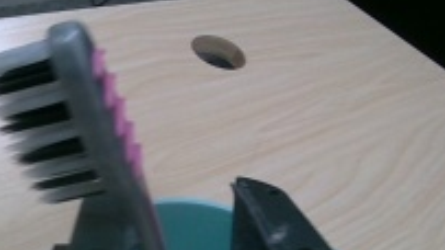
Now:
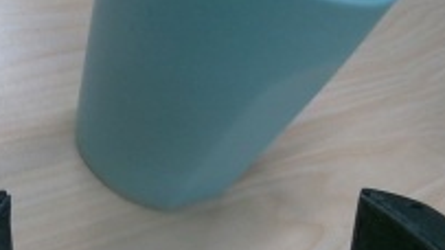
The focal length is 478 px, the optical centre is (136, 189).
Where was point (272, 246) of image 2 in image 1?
out of view
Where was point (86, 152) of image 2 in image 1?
out of view
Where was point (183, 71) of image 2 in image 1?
out of view
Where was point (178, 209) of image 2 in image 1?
out of view
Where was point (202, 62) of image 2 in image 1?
out of view
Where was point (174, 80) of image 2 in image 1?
out of view
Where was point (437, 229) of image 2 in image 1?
on the gripper
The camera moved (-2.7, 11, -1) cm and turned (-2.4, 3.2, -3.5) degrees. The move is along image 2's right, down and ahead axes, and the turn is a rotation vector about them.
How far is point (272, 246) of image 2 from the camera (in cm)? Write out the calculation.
In image 1: out of view, so can't triangulate
Estimated depth ≈ 19.5 cm
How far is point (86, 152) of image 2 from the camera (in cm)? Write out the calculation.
In image 1: out of view, so can't triangulate
Estimated depth ≈ 18.5 cm
